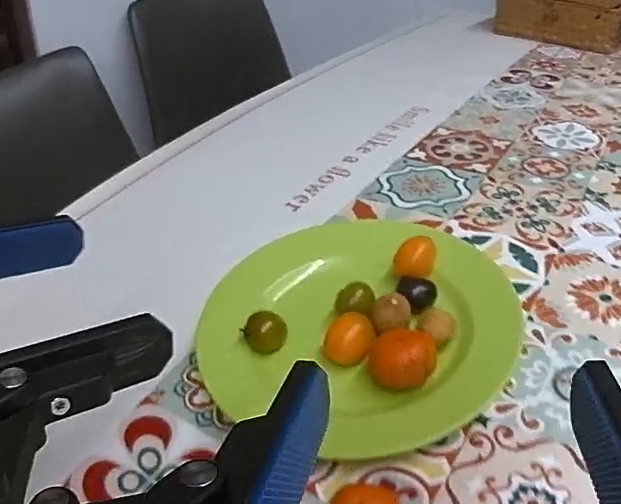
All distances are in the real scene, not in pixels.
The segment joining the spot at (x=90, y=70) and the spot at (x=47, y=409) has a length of 37 in.
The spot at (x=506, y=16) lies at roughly 37 in from the camera.
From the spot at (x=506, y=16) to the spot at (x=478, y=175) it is 24 in.
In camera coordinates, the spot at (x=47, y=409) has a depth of 4 in.
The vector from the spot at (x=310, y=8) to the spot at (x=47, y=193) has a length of 39 in.
